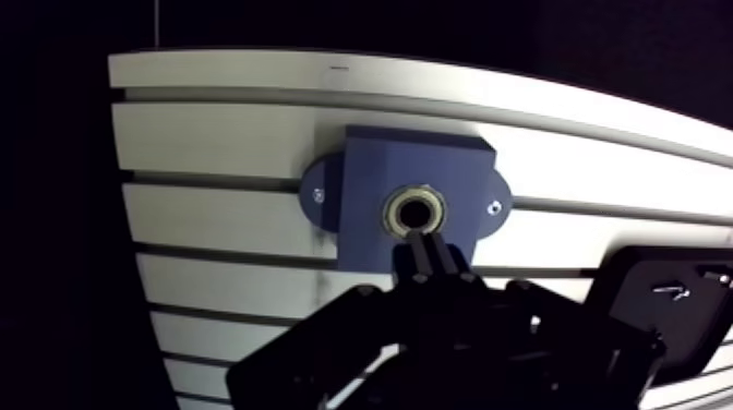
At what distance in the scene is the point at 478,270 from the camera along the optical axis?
26.0 cm

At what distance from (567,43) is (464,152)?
0.091 meters

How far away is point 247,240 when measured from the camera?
0.806 ft

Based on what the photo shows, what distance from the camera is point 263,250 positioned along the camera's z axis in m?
0.248

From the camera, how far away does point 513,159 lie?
0.225 m

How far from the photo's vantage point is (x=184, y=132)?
8.50 inches

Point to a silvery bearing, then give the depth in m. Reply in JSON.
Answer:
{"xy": [396, 207], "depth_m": 0.207}

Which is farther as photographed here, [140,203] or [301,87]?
[140,203]

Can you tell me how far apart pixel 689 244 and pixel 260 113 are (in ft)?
1.086

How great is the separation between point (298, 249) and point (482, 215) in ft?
0.356

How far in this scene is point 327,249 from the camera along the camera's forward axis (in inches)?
9.78

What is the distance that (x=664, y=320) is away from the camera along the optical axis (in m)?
0.283

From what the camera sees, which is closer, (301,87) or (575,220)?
(301,87)

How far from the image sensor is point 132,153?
22.0 centimetres

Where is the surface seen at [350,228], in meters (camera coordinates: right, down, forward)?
(0.000, 0.010, 0.215)

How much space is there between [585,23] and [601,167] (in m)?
0.089

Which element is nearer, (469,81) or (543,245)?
(469,81)

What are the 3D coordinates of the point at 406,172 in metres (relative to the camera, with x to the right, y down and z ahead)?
(0.027, -0.018, 0.203)
